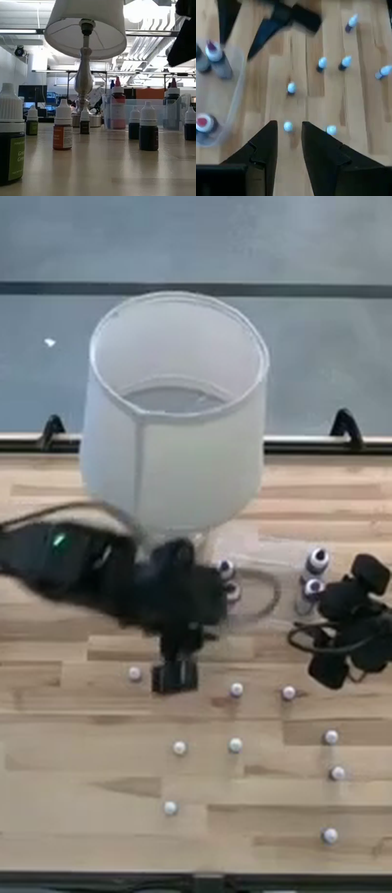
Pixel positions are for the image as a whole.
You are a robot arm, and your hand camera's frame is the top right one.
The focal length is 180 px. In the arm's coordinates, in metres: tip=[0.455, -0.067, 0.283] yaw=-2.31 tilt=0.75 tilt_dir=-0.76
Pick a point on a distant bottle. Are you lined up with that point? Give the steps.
Distant bottle: pixel (287, 127)
Spot straight below the gripper: (278, 160)
Error right in the picture ≈ 0.019 m
Error up in the picture ≈ 0.066 m
Picture right, in the arm's axes = (cos(yaw), sin(yaw)) = (cos(-2.31), sin(-2.31)) = (-0.674, -0.739)
Picture up, in the arm's axes = (-sin(yaw), cos(yaw)) = (0.739, -0.674)
Move = error right × picture right + error up × picture up = 0.019 × (-0.674, -0.739) + 0.066 × (0.739, -0.674) = (0.036, -0.059) m
Goal = tip + move = (0.455, -0.067) + (0.036, -0.059) = (0.491, -0.126) m
Distance to move = √(0.036² + (-0.059)²) = 0.069 m
Lined up (within 0.02 m)? 0.069 ≥ 0.02, so no
